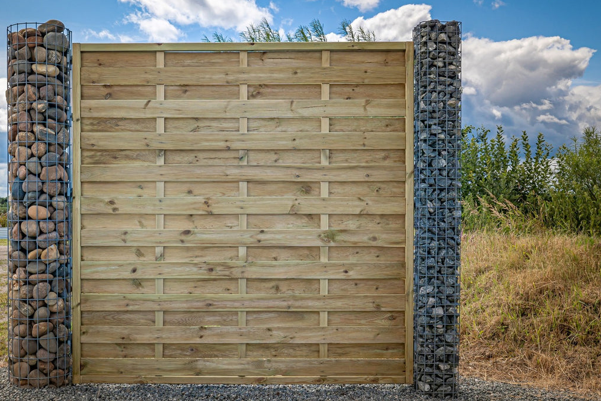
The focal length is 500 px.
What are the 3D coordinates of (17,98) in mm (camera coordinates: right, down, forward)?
(-2406, -869, 4086)

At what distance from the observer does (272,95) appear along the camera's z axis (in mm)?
4406

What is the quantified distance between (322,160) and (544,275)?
3.84 metres

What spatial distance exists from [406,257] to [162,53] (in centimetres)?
276

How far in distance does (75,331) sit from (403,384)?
290cm

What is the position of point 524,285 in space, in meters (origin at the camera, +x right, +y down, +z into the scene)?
(2.76, 1.06, 6.58)

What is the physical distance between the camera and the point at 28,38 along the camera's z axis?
13.5ft

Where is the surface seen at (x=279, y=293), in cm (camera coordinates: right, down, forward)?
(-19, 80, 432)

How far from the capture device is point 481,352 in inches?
228

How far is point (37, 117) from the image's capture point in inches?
160

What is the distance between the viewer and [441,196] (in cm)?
439

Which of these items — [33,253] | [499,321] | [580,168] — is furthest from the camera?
[580,168]

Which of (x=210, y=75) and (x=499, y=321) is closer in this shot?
(x=210, y=75)

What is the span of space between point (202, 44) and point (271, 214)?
1573 millimetres

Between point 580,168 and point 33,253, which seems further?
point 580,168

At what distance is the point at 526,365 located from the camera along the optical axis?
552 cm

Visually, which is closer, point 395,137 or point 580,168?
point 395,137

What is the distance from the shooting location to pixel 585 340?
5914 millimetres

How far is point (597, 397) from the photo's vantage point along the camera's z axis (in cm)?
461

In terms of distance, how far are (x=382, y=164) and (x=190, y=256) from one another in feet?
6.01

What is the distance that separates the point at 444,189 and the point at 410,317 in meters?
1.13

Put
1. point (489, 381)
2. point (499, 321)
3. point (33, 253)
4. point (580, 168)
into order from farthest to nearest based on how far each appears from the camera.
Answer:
point (580, 168) → point (499, 321) → point (489, 381) → point (33, 253)

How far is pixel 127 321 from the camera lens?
4214 millimetres
